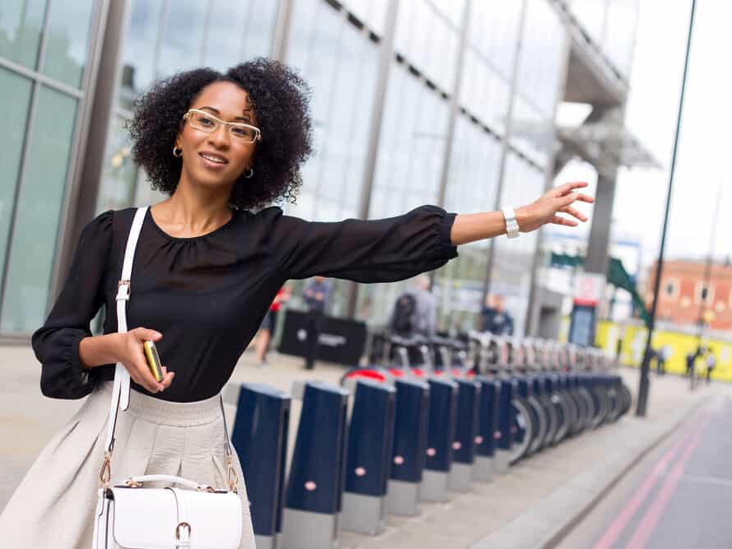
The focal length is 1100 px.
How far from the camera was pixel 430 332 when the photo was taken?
48.7 feet

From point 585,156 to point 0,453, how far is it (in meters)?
44.1

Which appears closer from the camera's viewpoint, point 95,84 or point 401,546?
point 401,546

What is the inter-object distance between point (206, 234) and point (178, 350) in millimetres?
310

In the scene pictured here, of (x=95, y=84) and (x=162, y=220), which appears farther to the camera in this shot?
(x=95, y=84)

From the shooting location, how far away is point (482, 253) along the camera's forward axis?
3600 centimetres

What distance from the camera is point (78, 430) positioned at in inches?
98.5

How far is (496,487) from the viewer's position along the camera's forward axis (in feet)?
29.9

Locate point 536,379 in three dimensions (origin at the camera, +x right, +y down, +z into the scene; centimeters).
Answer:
(177, 109, 1141)

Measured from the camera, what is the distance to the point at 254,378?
1501cm

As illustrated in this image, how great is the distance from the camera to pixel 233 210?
2.81 metres

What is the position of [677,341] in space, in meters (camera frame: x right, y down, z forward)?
(20.08, 4.30, 71.08)

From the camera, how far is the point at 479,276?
118 ft

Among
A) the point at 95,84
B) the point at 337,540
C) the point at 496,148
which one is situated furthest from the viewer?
the point at 496,148

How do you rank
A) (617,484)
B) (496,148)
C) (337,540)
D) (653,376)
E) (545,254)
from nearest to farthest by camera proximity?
(337,540) < (617,484) < (496,148) < (545,254) < (653,376)

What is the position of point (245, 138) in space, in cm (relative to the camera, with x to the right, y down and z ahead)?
(-30, -34, 277)

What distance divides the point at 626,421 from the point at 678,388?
85.8ft

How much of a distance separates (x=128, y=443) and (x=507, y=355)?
31.9ft

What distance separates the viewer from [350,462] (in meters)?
6.62

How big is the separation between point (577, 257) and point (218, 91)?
55.3m

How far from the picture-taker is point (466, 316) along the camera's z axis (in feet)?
116

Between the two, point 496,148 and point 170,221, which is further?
point 496,148

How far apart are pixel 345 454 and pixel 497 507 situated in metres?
2.43
